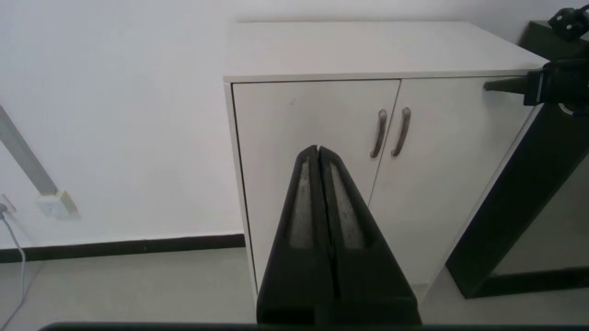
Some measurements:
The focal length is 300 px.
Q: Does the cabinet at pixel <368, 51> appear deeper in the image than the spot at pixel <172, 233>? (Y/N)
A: N
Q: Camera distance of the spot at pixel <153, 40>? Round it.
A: 58 cm
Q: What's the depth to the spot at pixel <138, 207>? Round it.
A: 84 cm
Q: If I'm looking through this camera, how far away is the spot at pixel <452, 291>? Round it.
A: 92 cm
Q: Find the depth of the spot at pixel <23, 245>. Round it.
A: 90 cm
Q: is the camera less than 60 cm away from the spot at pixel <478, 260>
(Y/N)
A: N
